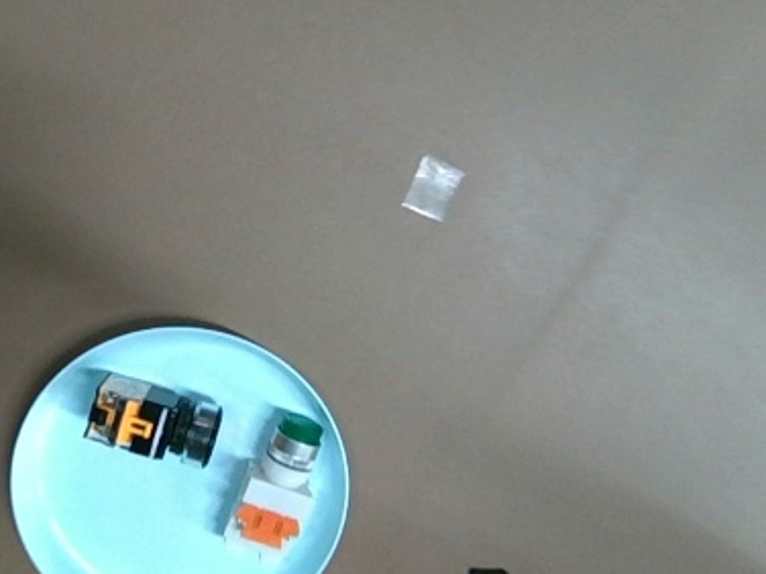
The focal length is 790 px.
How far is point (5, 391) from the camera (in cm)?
43.5
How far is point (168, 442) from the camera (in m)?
0.410
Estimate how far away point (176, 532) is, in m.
0.450
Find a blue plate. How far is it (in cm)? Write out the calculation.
Location: (121, 528)
Opposite edges: (11, 484), (347, 484)
Apparent size = 347 − 11 = 336 px
Physical size ≈ 18.5 cm
Distance = focal length × physical size / apparent size = 790 × 18.5 / 336 = 43.5 cm
